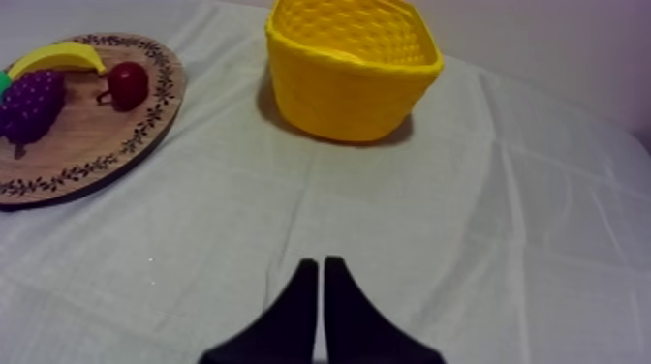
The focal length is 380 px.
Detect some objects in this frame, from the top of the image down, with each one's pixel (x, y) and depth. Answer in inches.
1. yellow banana: [63, 55]; 14.1 in
2. yellow basket: [342, 70]; 12.2 in
3. red cherry: [127, 81]; 13.1 in
4. purple grape bunch: [29, 106]; 10.9 in
5. round wooden board: [89, 145]; 12.2 in

